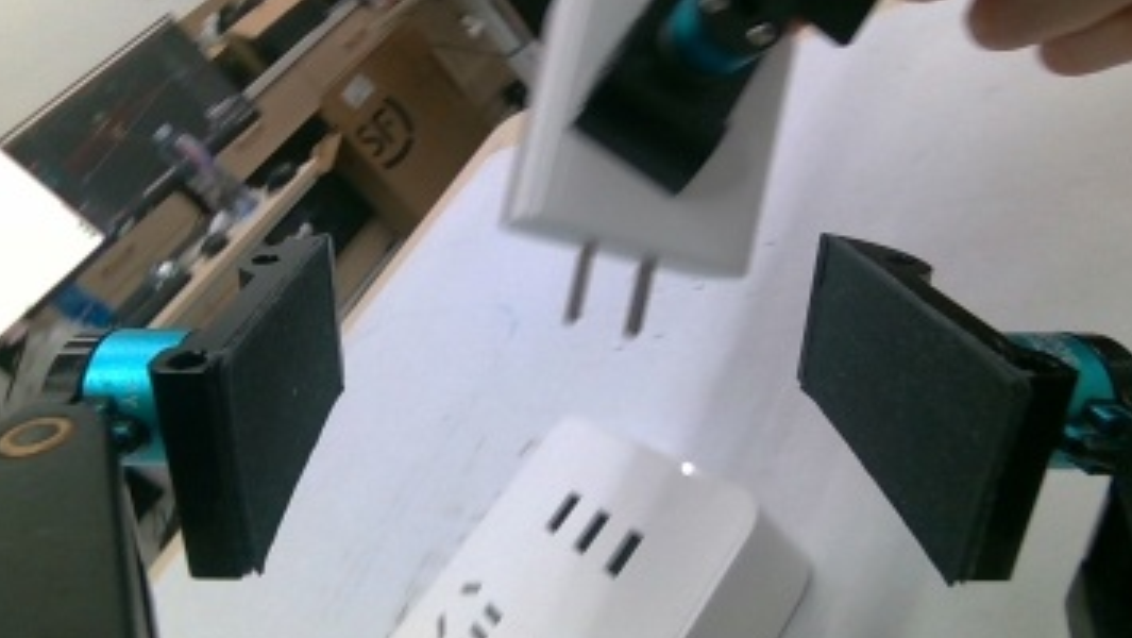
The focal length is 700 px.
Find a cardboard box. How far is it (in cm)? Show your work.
Location: (400, 110)
Endpoints: (350, 178), (451, 84)
Apparent size = sqrt((451 - 350)^2 + (178 - 84)^2) = 138 px
Physical size ≈ 55.5 cm
Depth = focal length * physical size / apparent size = 700 * 55.5 / 138 = 281.5 cm
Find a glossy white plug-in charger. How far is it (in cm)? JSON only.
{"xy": [581, 202], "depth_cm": 12.3}
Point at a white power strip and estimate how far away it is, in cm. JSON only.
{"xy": [626, 559], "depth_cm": 17.9}
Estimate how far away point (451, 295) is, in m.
0.447
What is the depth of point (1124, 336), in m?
0.170
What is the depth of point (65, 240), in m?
1.528
